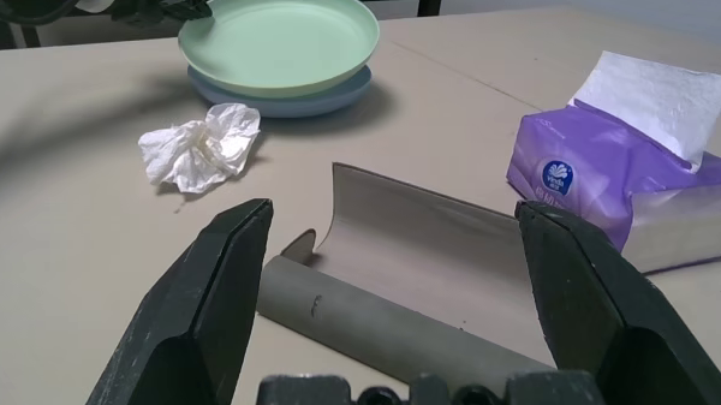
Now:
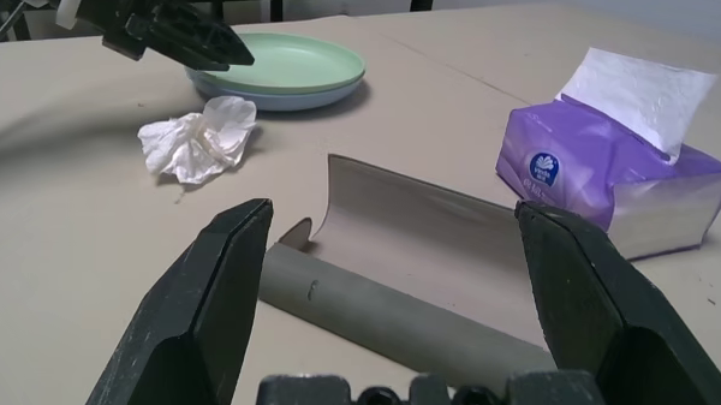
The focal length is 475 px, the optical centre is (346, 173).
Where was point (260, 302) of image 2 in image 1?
[261, 314]
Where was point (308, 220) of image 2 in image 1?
[312, 231]
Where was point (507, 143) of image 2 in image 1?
[518, 150]
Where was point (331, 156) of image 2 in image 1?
[335, 165]
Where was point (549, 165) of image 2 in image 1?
[563, 173]
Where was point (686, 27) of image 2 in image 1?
[699, 30]
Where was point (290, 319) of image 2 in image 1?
[292, 336]
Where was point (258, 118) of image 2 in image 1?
[262, 126]
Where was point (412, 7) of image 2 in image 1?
[420, 13]
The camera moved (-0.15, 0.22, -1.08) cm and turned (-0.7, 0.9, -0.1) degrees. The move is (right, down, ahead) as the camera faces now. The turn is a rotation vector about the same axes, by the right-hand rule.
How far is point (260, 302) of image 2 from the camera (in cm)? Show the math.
In image 1: (261, 314)
Lens distortion: small
Without the rotation = (261, 314) rotated by (0.7, -0.9, 0.1) degrees = (253, 308)
Disparity in x = 253 − 260 = -7 px, too small to triangulate
Depth by eye ≈ 25.4 cm
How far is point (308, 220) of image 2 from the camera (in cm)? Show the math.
In image 1: (312, 231)
Lens distortion: small
Without the rotation = (312, 231) rotated by (0.7, -0.9, 0.1) degrees = (304, 225)
Disparity in y = 225 − 220 = 5 px, too small to triangulate
Depth by eye ≈ 28.6 cm
